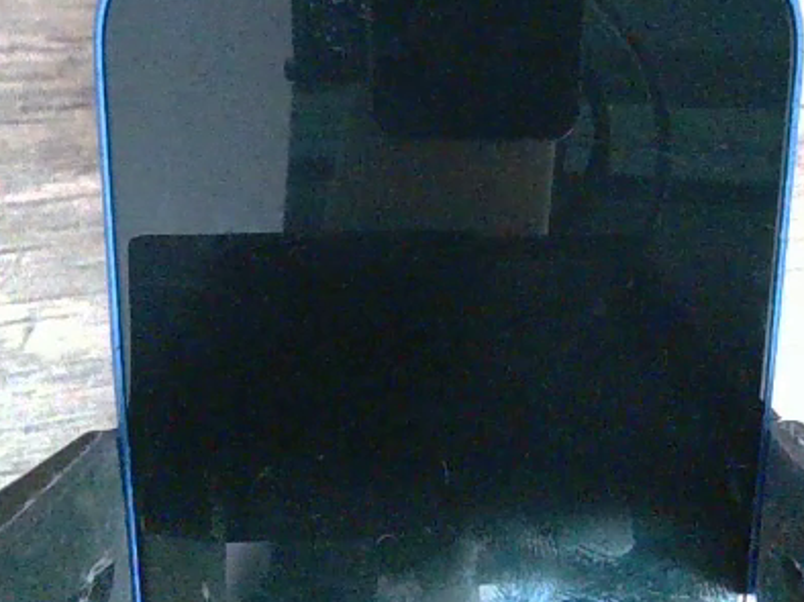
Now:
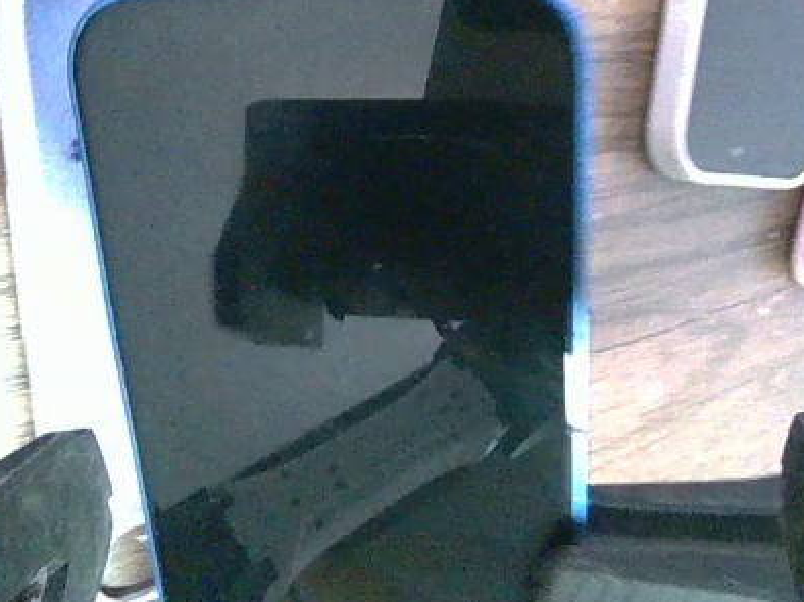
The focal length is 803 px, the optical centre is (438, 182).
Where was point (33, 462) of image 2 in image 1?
on the gripper
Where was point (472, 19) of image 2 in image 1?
moved
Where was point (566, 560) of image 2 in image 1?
out of view
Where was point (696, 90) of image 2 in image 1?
out of view
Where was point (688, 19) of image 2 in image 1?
out of view
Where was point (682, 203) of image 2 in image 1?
out of view
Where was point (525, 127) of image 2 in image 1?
moved
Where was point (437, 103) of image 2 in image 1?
moved
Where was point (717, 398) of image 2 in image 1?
out of view
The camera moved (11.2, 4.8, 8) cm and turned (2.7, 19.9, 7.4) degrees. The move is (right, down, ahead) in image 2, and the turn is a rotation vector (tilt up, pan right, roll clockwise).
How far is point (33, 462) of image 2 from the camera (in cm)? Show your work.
Same point in image 1: it moves with the camera, so can't triangulate
Depth by eye ≈ 8.1 cm
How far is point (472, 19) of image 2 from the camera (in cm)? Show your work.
Same point in image 1: it moved, so can't triangulate
Depth by eye ≈ 9.7 cm
